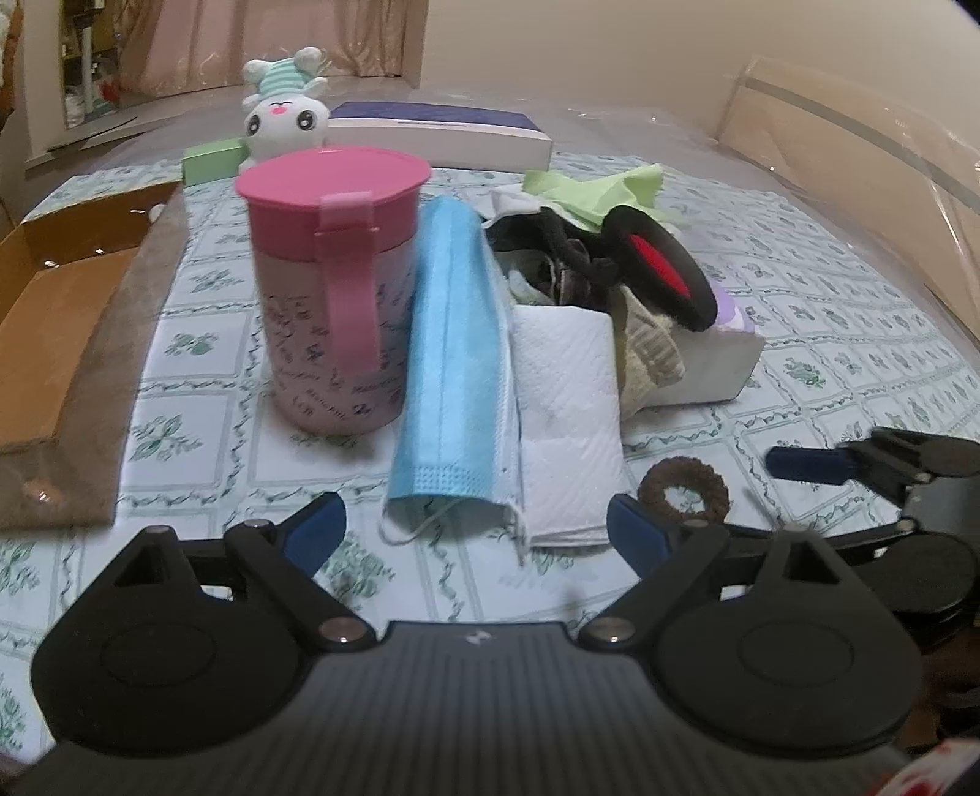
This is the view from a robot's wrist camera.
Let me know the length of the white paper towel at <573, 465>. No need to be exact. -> Approximately 12 cm.
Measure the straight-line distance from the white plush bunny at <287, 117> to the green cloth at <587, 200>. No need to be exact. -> Around 42 cm.
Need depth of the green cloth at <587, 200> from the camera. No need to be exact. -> Looks like 32 cm.
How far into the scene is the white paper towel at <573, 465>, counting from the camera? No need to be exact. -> That's 20 cm.
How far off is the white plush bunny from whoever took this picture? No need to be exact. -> Roughly 48 cm.
